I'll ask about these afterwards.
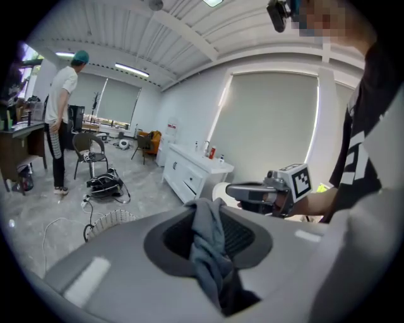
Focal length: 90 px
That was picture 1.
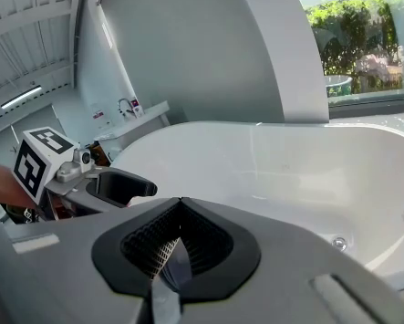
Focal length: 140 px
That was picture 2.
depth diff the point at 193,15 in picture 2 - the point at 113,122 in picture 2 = -5 ft
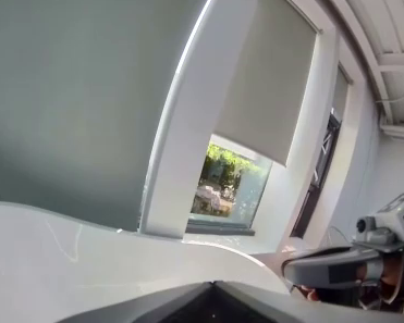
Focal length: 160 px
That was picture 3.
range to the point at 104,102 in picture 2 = 6 ft
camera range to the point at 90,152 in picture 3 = 2 ft
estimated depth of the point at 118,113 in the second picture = 6 ft
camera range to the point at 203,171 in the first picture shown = 3 ft
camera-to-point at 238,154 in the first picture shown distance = 5 ft
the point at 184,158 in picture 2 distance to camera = 3 ft
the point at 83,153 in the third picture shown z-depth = 2 ft
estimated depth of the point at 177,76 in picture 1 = 8 ft
